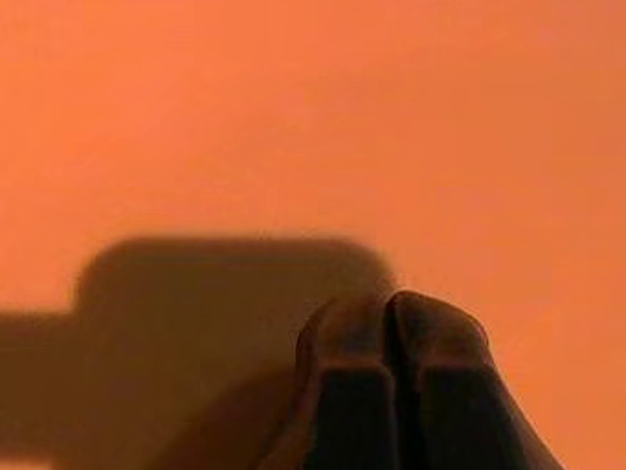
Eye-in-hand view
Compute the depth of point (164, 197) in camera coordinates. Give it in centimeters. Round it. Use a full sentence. The estimated depth of point (164, 197) from the camera is 13 centimeters.
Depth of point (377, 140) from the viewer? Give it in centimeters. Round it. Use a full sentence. Measured from the camera, point (377, 140) is 13 centimeters away.
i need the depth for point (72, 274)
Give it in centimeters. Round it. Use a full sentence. The z-distance from the camera to point (72, 274) is 12 centimeters.
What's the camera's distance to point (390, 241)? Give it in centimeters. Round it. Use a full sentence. The camera is separated from point (390, 241) by 12 centimeters.
